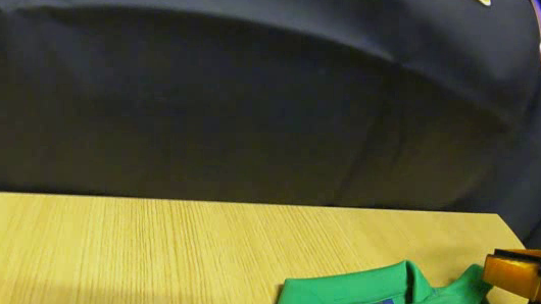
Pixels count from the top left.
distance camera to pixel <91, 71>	18.7 cm
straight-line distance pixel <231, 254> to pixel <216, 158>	8.8 cm
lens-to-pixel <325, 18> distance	22.9 cm
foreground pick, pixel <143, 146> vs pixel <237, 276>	pixel <237, 276>
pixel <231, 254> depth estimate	20.2 cm
